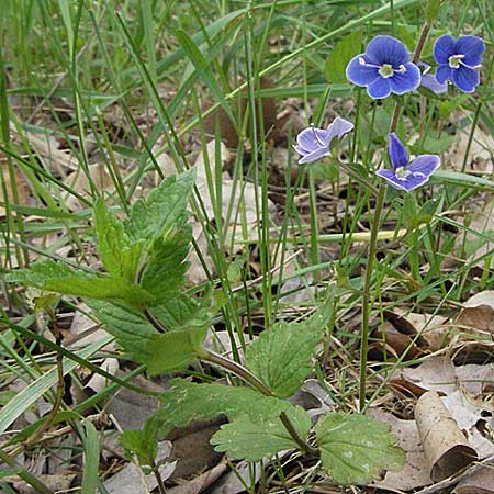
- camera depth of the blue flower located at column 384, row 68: 19.4 cm.
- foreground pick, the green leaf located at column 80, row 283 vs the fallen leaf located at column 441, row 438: The green leaf.
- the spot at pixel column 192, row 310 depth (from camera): 18.7 cm.
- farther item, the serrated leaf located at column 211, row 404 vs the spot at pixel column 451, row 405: The spot at pixel column 451, row 405.
